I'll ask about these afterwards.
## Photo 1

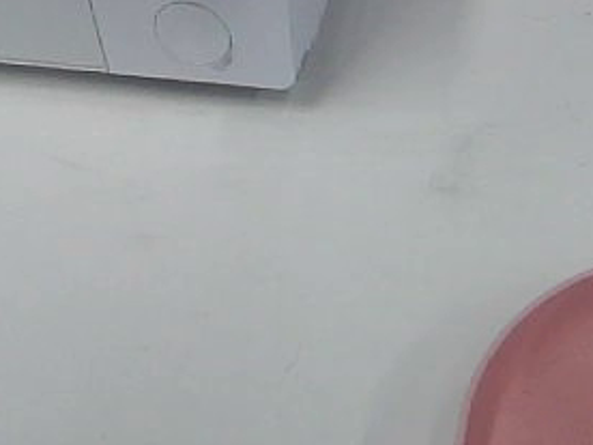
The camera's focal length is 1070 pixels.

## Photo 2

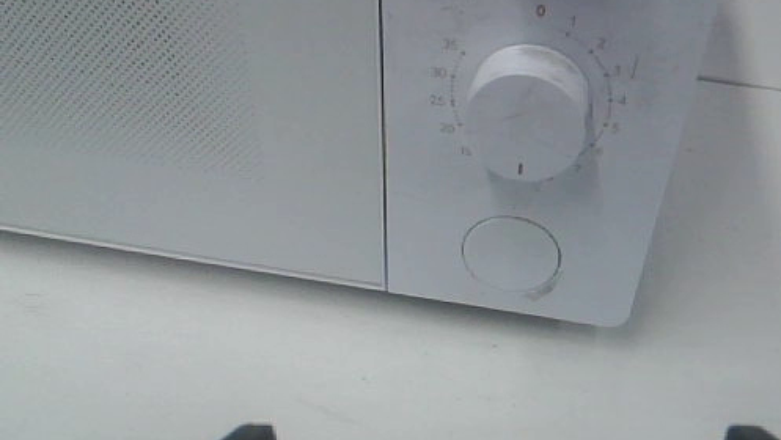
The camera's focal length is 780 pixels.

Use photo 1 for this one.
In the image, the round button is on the left.
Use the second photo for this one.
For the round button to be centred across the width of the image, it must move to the left.
